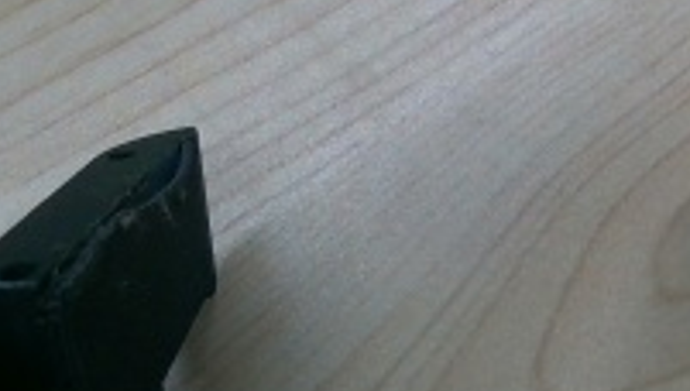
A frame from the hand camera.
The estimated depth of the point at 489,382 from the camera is 0.094 metres.
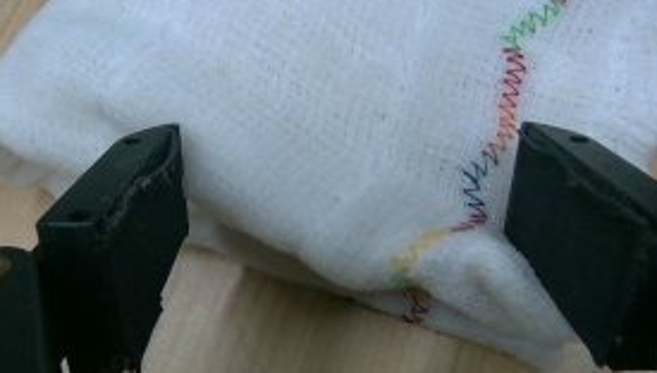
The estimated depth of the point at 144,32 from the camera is 0.102 metres.
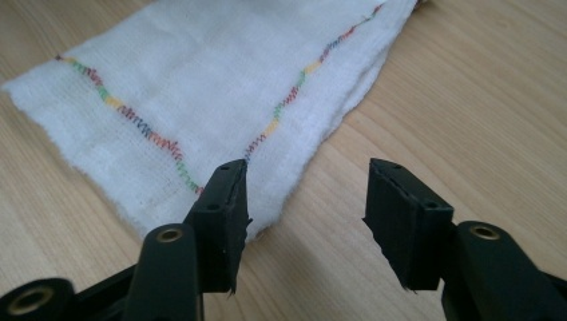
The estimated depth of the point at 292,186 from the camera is 0.145 metres.
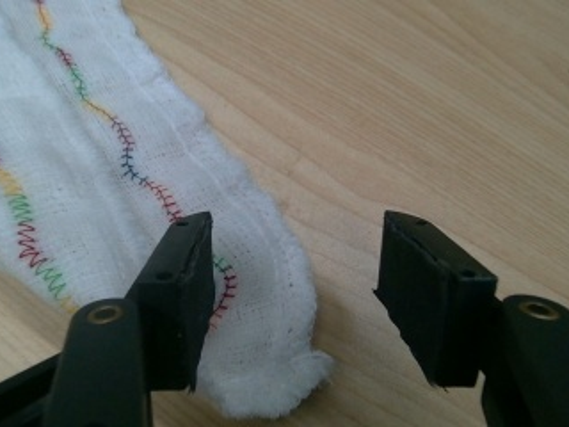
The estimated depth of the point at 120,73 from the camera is 0.137 metres.
